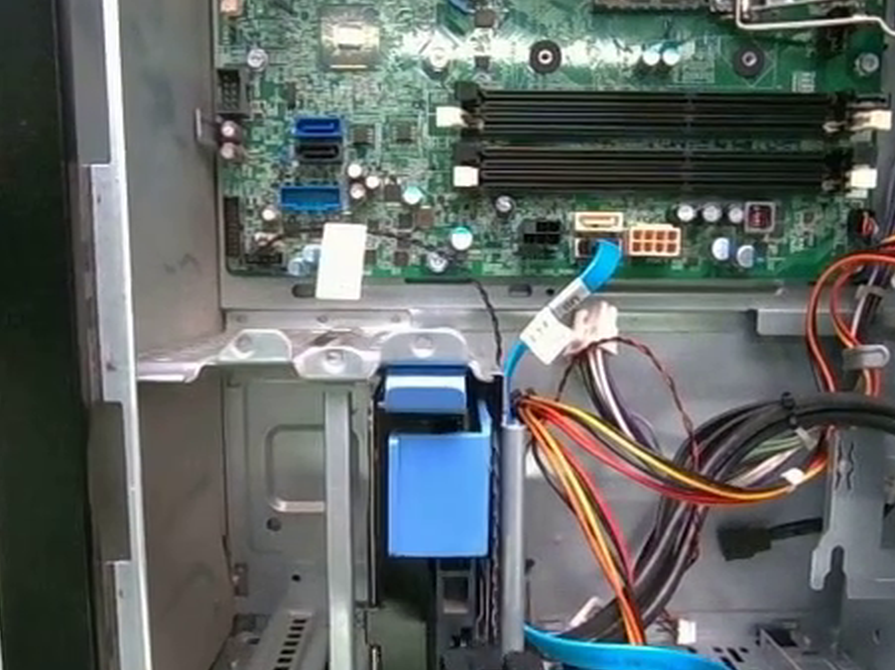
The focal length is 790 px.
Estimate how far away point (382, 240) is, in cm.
29.9
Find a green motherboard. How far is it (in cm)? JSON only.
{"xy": [501, 84], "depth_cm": 29.2}
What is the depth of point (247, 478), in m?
0.327
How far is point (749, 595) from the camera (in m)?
0.337
